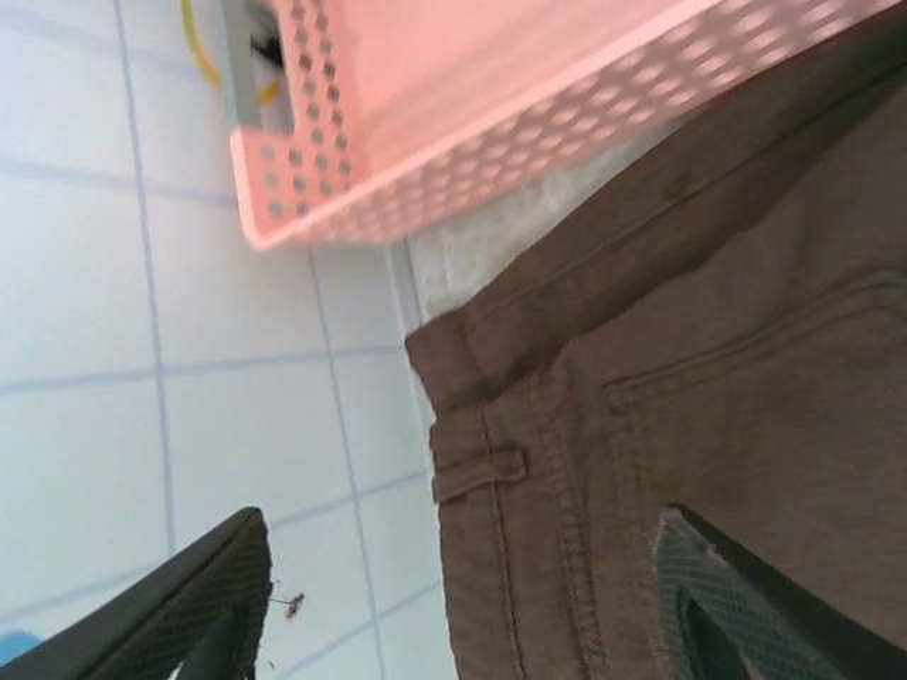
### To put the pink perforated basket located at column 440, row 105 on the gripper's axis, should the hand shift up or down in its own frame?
up

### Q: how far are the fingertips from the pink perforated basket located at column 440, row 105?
0.254 metres

